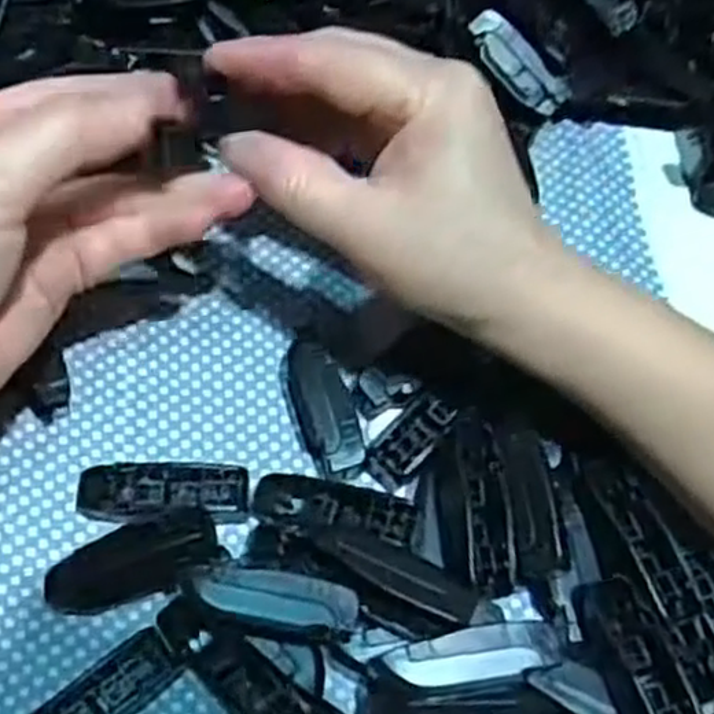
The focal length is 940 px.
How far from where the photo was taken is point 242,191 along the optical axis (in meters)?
0.289

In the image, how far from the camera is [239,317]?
0.356 m

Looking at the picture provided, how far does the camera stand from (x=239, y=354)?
34.8 cm

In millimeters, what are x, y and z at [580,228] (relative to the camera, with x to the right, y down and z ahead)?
(91, -53, 392)

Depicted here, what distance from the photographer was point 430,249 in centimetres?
27.5

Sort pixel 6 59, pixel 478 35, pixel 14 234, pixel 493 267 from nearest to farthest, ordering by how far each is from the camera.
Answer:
pixel 14 234 < pixel 493 267 < pixel 6 59 < pixel 478 35

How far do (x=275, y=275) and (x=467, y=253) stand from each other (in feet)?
0.363

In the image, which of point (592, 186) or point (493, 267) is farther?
point (592, 186)

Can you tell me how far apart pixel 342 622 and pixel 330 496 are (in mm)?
49

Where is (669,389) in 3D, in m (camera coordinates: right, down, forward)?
(0.094, 0.010, 0.292)

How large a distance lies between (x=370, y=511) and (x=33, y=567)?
0.112m

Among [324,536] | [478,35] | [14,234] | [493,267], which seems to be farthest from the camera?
[478,35]

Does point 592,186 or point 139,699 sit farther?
point 592,186

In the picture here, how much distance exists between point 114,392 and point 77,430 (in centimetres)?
1.9

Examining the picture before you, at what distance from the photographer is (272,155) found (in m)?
0.281

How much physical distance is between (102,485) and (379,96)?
0.507 feet

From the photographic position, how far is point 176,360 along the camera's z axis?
1.131 ft

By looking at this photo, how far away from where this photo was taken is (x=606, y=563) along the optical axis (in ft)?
1.026

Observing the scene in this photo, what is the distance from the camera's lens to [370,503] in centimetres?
31.0

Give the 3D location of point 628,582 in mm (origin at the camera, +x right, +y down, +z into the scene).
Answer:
(84, 71, 299)

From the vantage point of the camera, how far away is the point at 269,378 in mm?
344

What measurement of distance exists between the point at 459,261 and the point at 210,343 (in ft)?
0.375

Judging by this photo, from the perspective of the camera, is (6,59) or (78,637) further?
(6,59)
